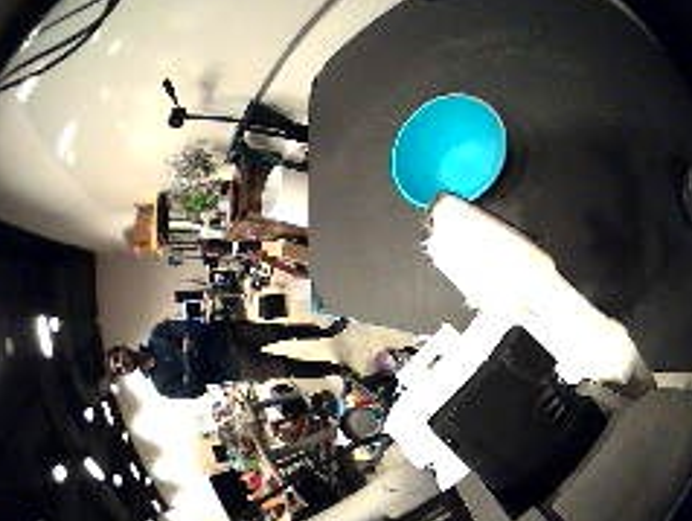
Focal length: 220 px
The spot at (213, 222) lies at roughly 1445 mm from the camera.
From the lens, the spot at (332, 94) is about 659 mm away.
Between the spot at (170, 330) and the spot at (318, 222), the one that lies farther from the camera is the spot at (170, 330).
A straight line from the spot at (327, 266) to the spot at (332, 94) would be 574 mm long.
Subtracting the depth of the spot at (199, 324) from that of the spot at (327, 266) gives -611 mm.
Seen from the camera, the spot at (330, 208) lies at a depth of 633 mm.
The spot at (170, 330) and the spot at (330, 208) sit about 1305 mm from each other.
